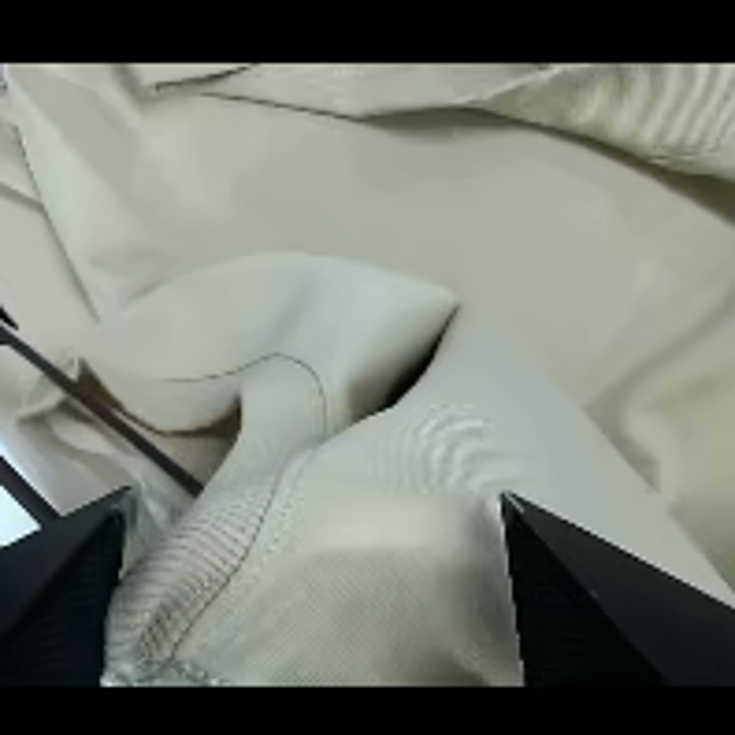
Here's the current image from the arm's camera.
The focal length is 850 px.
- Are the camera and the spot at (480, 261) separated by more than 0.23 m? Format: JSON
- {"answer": true}
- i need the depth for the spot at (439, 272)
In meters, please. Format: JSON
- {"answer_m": 0.443}
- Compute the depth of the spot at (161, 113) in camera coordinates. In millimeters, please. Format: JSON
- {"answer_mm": 465}
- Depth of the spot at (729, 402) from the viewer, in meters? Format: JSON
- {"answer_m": 0.416}
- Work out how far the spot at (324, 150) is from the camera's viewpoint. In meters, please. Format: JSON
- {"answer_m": 0.453}
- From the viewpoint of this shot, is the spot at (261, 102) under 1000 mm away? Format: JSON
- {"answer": true}
